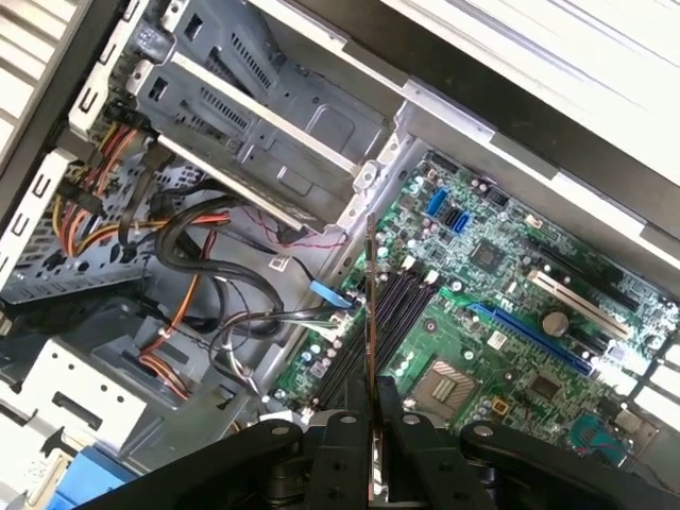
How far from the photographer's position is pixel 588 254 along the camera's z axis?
0.331 meters

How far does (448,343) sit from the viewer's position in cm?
34.5

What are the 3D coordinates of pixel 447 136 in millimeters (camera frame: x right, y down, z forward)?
(77, -88, 299)

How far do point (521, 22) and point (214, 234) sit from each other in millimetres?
305

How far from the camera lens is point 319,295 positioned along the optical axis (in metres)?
0.362

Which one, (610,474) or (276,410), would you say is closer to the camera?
(610,474)

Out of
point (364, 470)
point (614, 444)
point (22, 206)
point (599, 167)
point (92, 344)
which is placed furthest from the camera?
point (614, 444)

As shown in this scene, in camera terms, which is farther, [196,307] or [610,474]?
[196,307]

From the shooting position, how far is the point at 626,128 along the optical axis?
1.106 ft

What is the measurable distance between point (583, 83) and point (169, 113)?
318mm

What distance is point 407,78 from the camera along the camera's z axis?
0.183 meters

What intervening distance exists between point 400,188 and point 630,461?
26.7cm

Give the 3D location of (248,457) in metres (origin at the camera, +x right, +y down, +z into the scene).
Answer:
(-0.021, 0.045, 0.095)

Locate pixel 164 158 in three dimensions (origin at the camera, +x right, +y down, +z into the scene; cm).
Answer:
(-9.3, -5.3, 21.9)

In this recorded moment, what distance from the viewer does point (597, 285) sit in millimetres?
324

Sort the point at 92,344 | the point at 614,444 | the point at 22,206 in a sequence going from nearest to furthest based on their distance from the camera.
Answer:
the point at 22,206
the point at 92,344
the point at 614,444

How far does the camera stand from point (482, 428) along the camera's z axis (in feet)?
0.367

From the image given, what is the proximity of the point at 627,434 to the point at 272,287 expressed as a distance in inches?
11.65

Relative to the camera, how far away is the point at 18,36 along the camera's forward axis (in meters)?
0.373

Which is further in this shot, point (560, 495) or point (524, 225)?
point (524, 225)

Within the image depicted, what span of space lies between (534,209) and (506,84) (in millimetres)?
186

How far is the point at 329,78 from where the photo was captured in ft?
1.090
